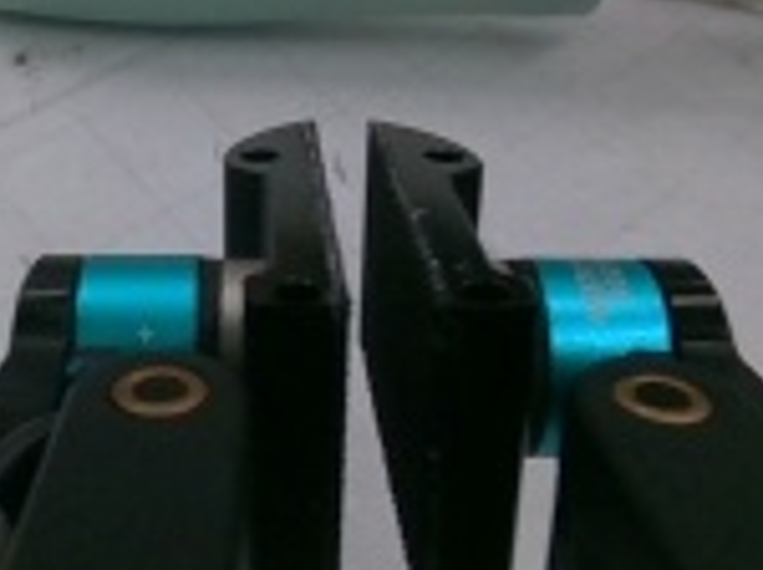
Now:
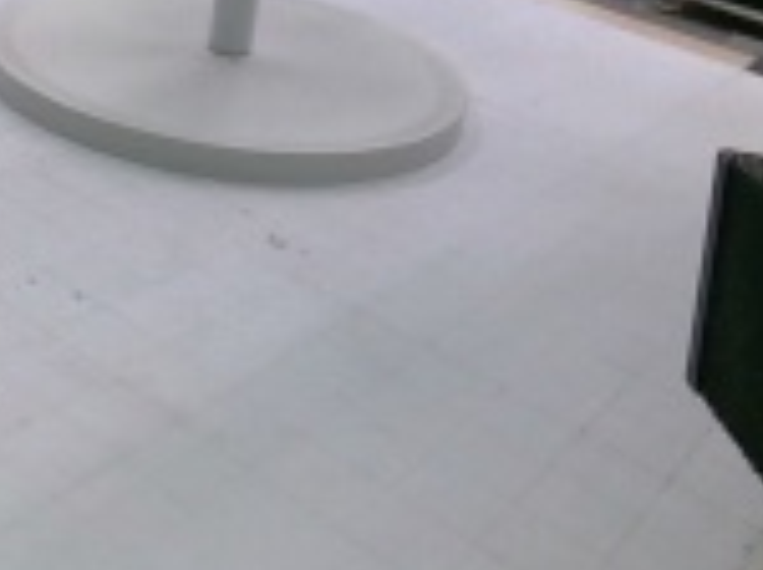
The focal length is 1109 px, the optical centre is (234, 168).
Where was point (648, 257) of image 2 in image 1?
out of view
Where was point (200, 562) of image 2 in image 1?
out of view
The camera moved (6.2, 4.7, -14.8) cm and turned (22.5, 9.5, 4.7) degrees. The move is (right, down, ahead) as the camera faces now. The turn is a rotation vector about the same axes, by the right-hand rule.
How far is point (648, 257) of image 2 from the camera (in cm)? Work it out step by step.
In image 1: out of view, so can't triangulate
Estimated depth ≈ 39.0 cm
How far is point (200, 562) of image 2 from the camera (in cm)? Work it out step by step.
In image 1: out of view, so can't triangulate
Estimated depth ≈ 23.1 cm
